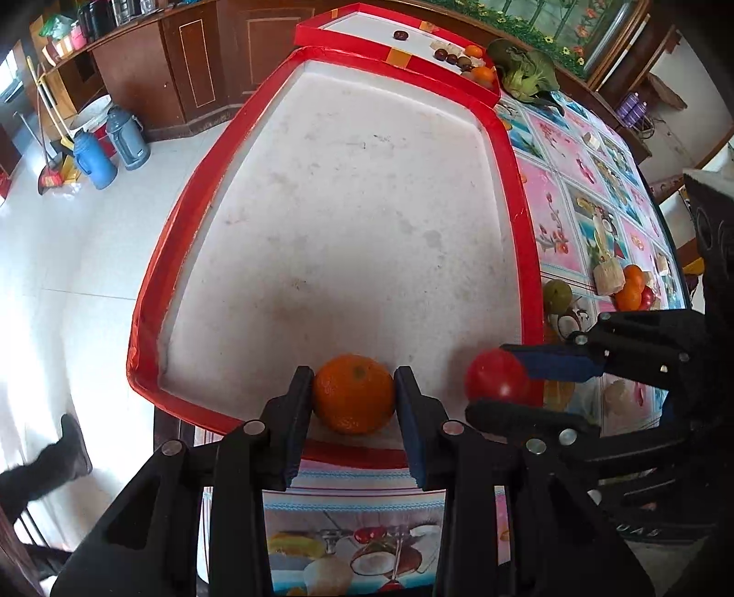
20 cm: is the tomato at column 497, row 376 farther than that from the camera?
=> no
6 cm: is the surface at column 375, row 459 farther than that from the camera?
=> yes
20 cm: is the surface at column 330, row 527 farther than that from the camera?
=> no
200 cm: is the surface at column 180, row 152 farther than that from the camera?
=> no
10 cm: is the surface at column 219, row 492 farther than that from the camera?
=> no
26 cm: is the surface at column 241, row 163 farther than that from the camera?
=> no
